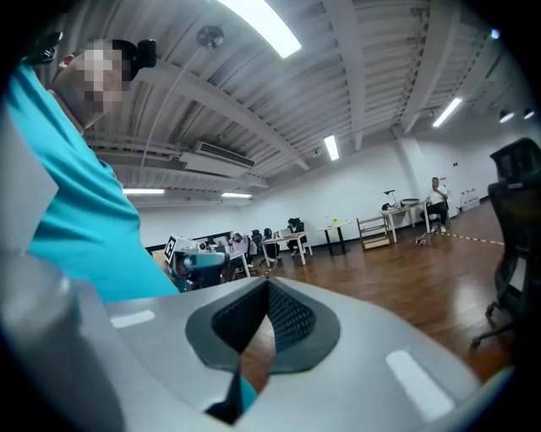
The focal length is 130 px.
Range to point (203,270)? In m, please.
0.233 m

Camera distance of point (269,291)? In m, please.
0.097 m

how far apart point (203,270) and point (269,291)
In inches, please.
7.8 in

